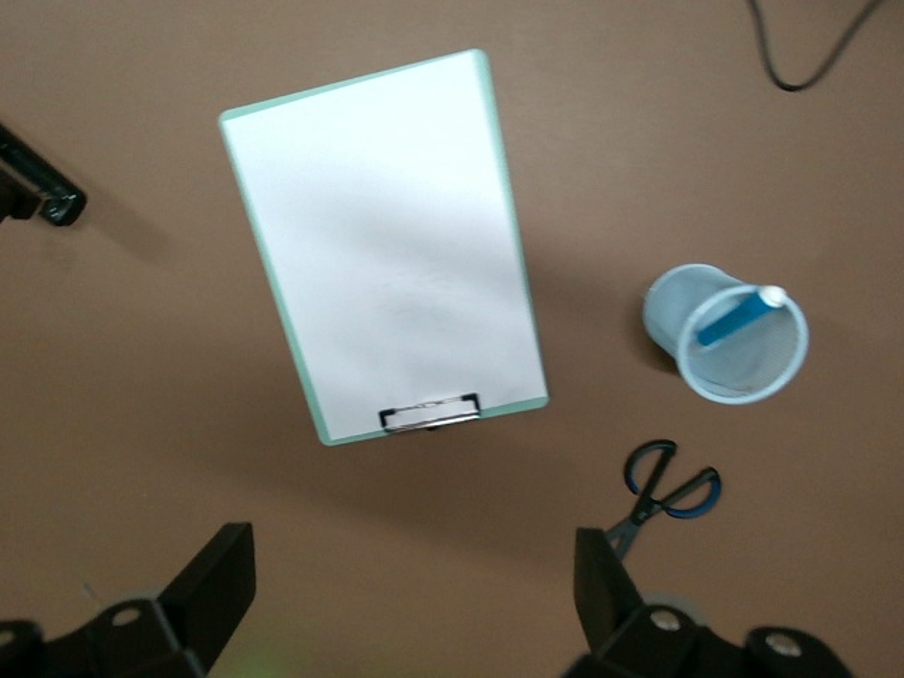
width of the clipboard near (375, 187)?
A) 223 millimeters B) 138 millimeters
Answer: A) 223 millimeters
